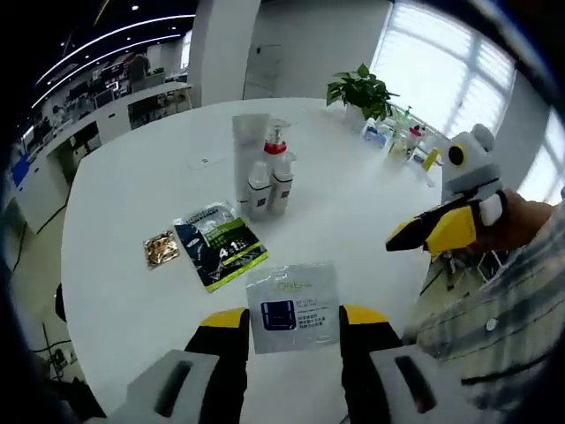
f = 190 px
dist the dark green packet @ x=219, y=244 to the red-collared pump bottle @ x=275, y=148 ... 18.0 cm
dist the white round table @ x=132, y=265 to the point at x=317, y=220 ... 36.0 cm
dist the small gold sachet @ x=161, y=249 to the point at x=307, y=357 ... 28.4 cm
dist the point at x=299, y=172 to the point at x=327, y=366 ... 42.4 cm
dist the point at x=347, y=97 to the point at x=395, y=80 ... 149.2 cm
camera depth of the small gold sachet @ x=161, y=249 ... 26.0 cm
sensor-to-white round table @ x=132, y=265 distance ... 22.6 cm
